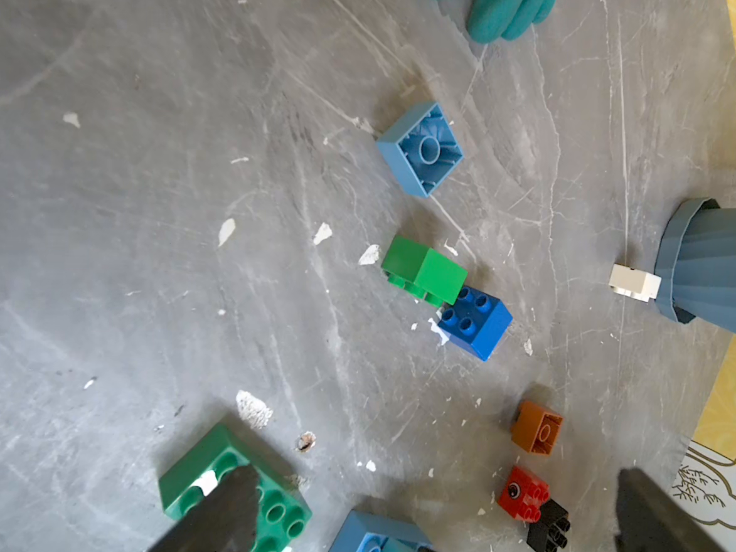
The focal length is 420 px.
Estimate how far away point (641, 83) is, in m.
0.362
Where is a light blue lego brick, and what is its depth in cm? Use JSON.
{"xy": [420, 148], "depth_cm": 21.6}
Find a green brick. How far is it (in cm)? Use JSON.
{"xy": [420, 271], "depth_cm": 20.8}
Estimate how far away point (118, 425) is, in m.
0.166
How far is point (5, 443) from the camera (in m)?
0.146
